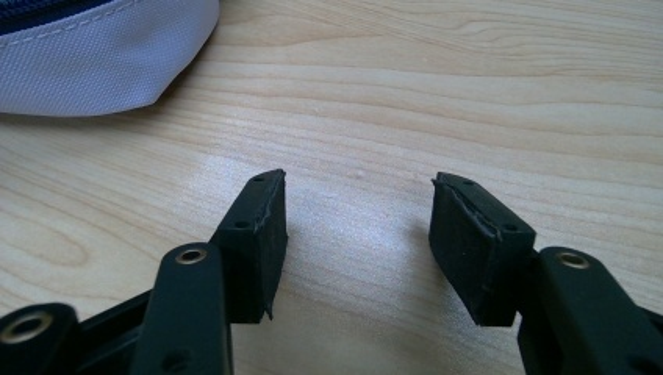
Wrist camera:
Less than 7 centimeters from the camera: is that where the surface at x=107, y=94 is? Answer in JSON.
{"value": false}
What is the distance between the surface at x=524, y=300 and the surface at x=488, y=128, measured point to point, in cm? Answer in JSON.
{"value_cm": 8.2}
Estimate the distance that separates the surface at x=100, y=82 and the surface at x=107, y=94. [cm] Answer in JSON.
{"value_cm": 0.4}
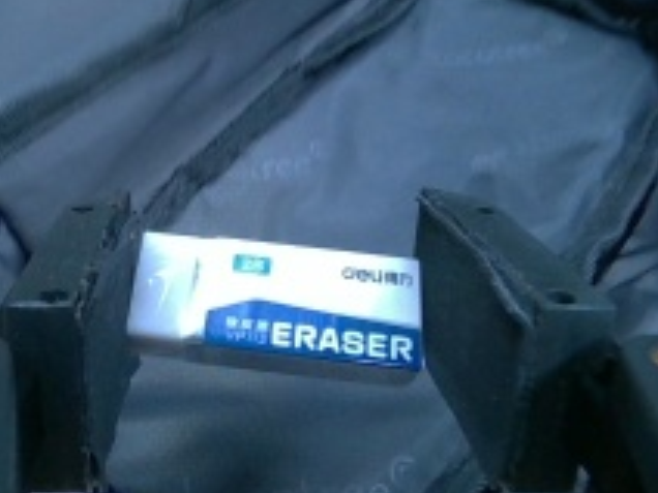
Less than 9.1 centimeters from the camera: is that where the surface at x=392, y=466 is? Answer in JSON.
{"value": false}
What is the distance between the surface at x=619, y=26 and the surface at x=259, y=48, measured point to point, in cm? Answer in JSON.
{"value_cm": 11.7}
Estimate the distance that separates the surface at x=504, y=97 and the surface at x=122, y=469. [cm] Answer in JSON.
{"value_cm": 14.8}
